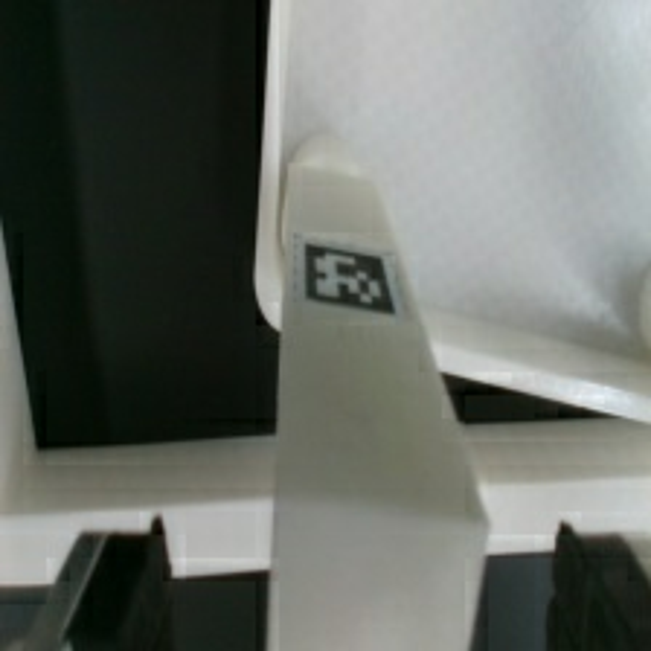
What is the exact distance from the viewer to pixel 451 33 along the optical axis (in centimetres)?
18.5

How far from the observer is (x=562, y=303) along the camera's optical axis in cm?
21.2

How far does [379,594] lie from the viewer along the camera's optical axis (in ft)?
0.223

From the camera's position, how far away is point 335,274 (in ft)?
0.364

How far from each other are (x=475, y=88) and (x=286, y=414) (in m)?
0.147

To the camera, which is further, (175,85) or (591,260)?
(591,260)

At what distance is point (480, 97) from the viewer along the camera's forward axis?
0.191 m

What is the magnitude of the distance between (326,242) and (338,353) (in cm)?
3.7

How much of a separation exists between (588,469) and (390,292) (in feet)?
0.482

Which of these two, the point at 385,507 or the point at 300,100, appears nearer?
the point at 385,507

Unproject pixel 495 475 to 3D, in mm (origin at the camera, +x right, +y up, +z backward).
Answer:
(73, -39, -204)

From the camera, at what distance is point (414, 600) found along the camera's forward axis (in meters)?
0.068

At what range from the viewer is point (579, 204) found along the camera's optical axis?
0.203 metres

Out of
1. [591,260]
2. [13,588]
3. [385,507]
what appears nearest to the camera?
[385,507]

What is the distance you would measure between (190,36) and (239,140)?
29 millimetres

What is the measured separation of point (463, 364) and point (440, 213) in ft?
0.127

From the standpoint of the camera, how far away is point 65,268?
0.200 metres

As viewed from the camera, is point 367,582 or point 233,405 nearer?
point 367,582

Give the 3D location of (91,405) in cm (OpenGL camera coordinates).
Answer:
(-11.1, -2.2, -21.4)

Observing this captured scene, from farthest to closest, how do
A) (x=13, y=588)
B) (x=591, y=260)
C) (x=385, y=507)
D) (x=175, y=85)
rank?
(x=13, y=588) → (x=591, y=260) → (x=175, y=85) → (x=385, y=507)

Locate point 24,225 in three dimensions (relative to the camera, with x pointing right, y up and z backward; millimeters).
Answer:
(-129, 23, -195)

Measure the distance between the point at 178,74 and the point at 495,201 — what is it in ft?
0.448

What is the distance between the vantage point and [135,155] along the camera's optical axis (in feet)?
0.627
